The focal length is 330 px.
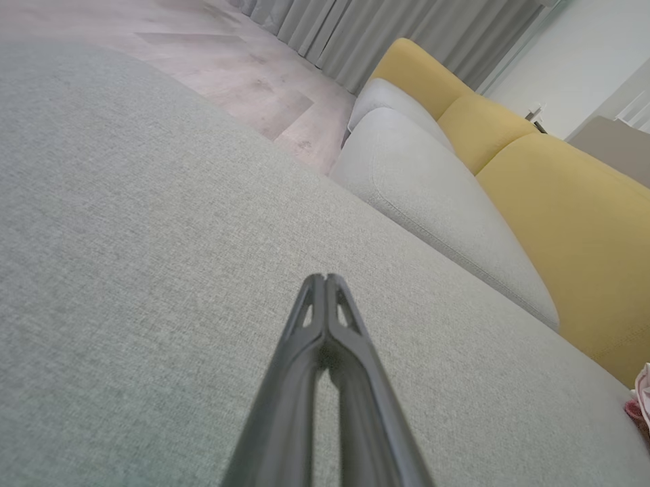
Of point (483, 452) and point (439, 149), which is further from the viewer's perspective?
point (439, 149)

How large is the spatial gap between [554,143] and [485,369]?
4.579 feet

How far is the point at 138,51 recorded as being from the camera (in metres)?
1.256

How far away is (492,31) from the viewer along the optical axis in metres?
3.050

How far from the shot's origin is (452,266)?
43.3cm

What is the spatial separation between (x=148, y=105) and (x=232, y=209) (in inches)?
5.63

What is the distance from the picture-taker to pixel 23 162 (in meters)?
0.171

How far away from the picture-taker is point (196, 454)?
12.2 centimetres

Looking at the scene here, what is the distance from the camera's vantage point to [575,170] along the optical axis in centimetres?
107.4

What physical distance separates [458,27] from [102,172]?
371.2cm

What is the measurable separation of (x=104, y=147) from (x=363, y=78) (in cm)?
356.9

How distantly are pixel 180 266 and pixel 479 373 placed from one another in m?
0.237

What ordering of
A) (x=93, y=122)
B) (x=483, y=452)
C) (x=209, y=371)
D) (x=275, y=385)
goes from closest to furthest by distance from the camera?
(x=275, y=385), (x=209, y=371), (x=483, y=452), (x=93, y=122)

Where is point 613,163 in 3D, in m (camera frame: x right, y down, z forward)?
(1.192, -0.333, 1.347)

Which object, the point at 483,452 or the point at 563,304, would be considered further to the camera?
the point at 563,304

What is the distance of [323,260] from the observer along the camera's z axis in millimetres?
254

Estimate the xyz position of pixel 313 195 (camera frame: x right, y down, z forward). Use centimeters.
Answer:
(-1.2, -4.8, 33.4)

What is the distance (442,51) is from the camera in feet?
10.405

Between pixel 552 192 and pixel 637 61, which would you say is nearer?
pixel 552 192

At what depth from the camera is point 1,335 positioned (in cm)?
11.3

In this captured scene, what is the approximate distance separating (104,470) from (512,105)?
9.643ft

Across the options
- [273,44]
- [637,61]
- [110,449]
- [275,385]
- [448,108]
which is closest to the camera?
[275,385]

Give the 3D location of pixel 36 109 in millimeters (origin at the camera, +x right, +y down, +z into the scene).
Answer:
(-187, -87, 208)
